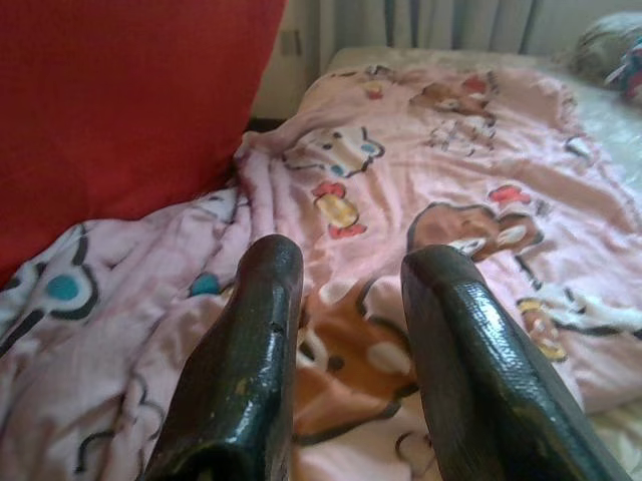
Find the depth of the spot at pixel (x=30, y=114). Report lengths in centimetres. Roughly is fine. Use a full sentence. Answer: The spot at pixel (x=30, y=114) lies at roughly 31 centimetres from the camera.
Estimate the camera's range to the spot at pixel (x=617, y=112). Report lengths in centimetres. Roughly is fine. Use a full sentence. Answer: The spot at pixel (x=617, y=112) sits 95 centimetres from the camera.
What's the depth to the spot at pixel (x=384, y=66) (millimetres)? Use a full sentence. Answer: The range from the camera to the spot at pixel (x=384, y=66) is 1145 millimetres.
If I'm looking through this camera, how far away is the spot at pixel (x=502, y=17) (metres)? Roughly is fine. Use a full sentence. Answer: The spot at pixel (x=502, y=17) appears at a camera distance of 1.26 metres.
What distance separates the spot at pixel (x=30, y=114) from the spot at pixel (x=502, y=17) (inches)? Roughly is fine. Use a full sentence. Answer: The Euclidean distance from the spot at pixel (x=30, y=114) to the spot at pixel (x=502, y=17) measures 54 inches.
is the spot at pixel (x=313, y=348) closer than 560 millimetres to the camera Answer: yep
